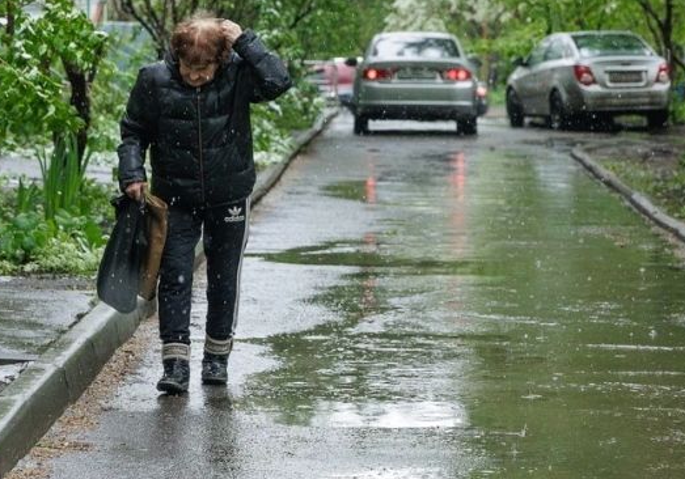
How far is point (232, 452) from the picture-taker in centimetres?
718

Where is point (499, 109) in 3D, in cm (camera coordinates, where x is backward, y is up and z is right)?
(-5360, 366, 441)

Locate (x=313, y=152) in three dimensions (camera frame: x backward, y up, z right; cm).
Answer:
(-2785, 127, -42)

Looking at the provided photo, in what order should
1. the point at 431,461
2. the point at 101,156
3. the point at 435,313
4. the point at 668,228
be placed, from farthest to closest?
the point at 101,156, the point at 668,228, the point at 435,313, the point at 431,461

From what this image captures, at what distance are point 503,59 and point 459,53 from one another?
25488mm

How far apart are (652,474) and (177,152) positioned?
2759 mm

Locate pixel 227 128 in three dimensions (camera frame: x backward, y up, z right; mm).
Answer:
(-8483, 493, -513)

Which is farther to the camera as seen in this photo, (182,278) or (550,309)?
(550,309)

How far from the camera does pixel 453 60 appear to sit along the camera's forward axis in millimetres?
32282

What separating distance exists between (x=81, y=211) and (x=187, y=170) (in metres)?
5.26

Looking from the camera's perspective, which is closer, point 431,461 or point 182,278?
point 431,461

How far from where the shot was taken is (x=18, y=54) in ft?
40.5

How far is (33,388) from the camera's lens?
7580 millimetres

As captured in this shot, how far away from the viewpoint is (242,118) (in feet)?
28.1

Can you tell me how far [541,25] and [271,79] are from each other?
37369 mm

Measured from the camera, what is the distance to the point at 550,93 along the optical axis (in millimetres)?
34135

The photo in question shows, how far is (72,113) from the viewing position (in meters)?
12.3

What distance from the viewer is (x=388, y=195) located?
20.0 meters

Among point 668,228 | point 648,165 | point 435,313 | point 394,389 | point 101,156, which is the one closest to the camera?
point 394,389

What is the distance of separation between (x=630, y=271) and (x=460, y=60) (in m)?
19.3

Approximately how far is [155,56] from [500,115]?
2331cm

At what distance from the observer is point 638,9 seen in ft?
124

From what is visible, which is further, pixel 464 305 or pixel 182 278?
pixel 464 305
